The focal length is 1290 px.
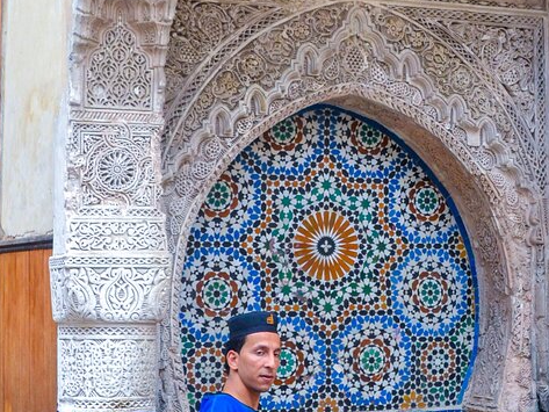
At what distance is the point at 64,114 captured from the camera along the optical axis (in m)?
4.29

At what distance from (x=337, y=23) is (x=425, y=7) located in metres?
0.38

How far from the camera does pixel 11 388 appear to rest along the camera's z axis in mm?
4970

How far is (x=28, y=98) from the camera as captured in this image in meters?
4.90

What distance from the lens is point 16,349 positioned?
194 inches

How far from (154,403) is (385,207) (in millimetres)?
1311

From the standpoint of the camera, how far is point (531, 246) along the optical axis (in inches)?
200

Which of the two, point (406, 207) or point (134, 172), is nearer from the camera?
point (134, 172)

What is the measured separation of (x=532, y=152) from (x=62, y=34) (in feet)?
6.23

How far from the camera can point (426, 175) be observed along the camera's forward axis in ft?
16.9

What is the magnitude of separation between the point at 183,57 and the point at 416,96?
0.93 m

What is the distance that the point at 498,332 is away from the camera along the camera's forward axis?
5059 mm

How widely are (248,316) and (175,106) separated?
1.10 meters

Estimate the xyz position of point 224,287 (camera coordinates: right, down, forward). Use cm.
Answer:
(-18, 30, 477)

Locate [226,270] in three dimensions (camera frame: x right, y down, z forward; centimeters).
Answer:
(-18, 24, 479)

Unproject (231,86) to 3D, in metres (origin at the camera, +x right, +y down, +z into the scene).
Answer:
(-0.16, -0.44, 4.70)

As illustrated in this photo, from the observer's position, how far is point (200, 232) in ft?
15.6

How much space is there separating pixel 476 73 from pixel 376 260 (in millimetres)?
828

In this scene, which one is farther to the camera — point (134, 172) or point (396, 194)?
point (396, 194)

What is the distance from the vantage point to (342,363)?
495cm

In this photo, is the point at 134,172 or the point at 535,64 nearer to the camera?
the point at 134,172
